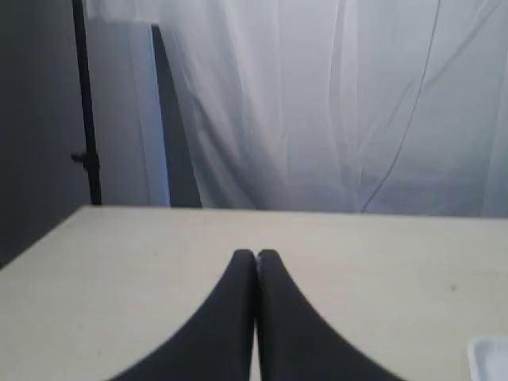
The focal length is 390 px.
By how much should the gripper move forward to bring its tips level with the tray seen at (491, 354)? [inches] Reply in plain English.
Estimated 7.7 in.

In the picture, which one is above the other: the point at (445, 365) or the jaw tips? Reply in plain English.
The jaw tips appear above the point at (445, 365) in the picture.

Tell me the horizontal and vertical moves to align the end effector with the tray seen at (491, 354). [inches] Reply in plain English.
Translate 9.1 in to the right and 8.9 in down.

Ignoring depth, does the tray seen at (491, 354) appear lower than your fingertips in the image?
Yes.

